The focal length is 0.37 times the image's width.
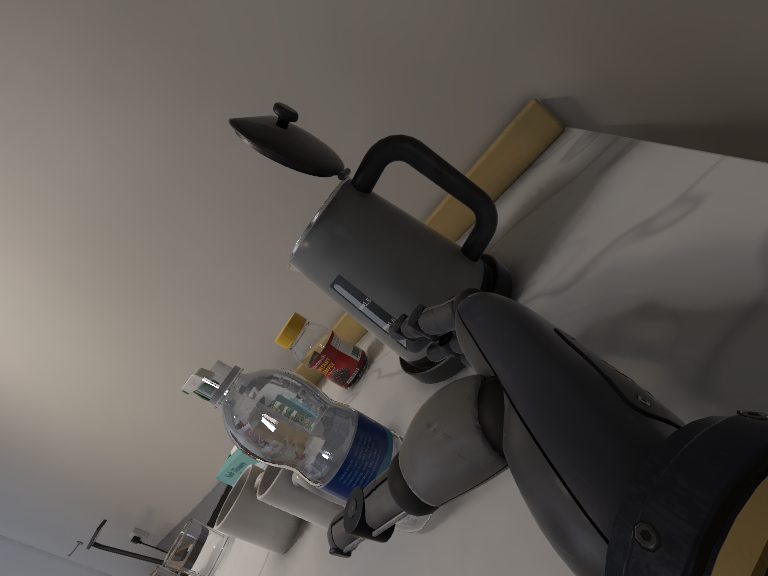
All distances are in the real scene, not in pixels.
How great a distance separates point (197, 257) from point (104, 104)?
0.308 m

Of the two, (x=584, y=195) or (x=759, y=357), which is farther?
(x=584, y=195)

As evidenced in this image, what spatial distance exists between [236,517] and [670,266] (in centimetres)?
51.5

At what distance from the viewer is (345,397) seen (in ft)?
1.891

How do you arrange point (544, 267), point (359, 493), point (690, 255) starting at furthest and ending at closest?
point (544, 267) → point (690, 255) → point (359, 493)

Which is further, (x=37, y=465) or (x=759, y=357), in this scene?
(x=37, y=465)

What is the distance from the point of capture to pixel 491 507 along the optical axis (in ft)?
0.670

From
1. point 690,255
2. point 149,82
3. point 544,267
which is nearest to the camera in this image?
point 690,255

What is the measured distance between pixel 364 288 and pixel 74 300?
0.956 metres

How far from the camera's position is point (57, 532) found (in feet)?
6.269

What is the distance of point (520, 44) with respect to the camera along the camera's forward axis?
43.2cm

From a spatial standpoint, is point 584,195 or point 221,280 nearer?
point 584,195

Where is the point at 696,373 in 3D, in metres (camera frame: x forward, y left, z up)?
(0.155, -0.158, -0.043)

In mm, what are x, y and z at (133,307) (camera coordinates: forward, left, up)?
(805, 656, -51)

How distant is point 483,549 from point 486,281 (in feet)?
0.742

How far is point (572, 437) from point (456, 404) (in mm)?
33

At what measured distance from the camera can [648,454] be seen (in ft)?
0.199

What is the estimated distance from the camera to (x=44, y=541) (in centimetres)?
205.4

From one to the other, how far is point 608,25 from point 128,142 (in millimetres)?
804

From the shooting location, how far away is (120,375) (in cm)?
96.8

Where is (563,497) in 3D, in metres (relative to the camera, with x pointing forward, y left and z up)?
(0.063, -0.037, -0.043)

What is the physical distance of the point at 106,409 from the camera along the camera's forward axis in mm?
1084

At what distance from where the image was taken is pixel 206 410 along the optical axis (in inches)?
39.52
